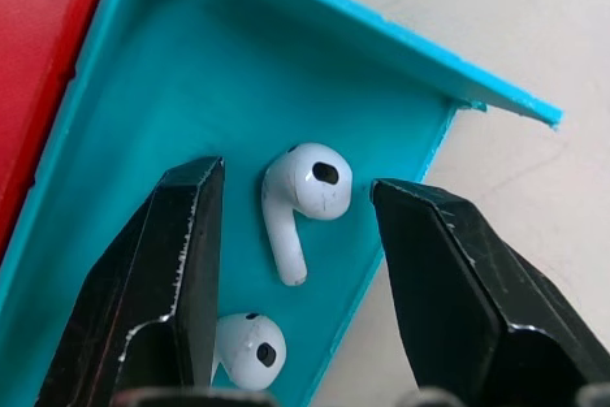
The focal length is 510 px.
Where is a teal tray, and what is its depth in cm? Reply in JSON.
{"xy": [177, 57], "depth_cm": 9.8}
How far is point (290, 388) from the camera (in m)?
0.117
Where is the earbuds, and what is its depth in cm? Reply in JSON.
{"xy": [302, 193], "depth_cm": 9.8}
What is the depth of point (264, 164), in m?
0.105
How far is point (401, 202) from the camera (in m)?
0.095
